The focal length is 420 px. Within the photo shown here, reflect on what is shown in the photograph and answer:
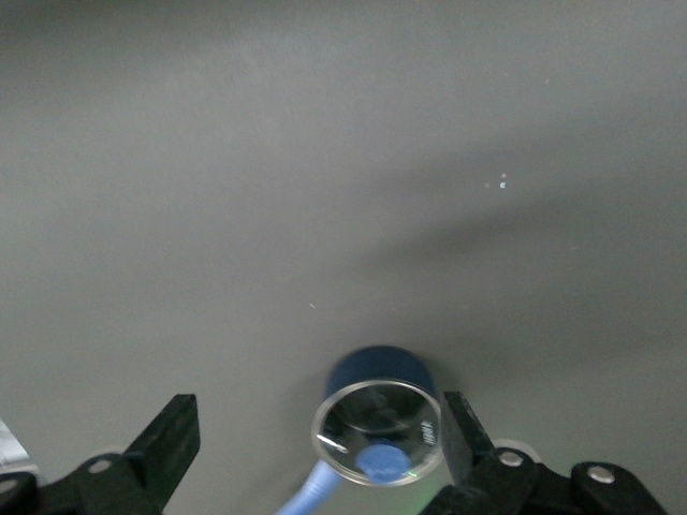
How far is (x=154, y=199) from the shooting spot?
512mm

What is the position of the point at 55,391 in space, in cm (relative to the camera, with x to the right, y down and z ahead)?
(-44.1, 19.5, 62.2)

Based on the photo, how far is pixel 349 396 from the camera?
0.533 meters

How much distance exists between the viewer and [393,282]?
1.786 feet

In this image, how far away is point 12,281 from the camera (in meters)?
0.557

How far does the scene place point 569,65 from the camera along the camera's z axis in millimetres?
447

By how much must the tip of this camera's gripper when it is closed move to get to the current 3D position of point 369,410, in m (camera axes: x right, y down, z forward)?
(0.040, 0.134, 0.384)

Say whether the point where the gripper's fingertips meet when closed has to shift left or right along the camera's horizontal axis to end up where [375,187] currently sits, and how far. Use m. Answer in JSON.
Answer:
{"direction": "right", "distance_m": 0.044}

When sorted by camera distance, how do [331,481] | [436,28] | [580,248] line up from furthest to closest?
[331,481] → [580,248] → [436,28]

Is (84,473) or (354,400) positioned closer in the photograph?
(84,473)

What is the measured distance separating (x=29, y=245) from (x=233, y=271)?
0.268m

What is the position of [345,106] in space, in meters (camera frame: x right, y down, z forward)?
(-0.002, -0.175, 0.468)

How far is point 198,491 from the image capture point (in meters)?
0.692

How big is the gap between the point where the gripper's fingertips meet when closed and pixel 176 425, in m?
0.055

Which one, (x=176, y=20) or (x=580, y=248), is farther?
(x=580, y=248)

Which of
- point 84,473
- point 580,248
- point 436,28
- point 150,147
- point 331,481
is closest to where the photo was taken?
point 84,473

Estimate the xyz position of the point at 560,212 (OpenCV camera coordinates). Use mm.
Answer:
(261, -60, 506)

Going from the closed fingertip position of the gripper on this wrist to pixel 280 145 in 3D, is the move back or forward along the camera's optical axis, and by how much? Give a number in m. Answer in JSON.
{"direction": "forward", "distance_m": 0.320}

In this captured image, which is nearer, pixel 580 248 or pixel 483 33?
pixel 483 33

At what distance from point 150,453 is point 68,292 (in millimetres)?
551

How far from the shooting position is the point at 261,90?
1.522 ft

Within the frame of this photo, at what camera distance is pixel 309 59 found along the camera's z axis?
451 mm

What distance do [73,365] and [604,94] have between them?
779 millimetres

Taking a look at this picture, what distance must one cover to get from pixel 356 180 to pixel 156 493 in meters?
0.413

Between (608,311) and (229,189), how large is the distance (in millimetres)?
519

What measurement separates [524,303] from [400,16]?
1.243 ft

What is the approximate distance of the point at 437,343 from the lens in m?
0.576
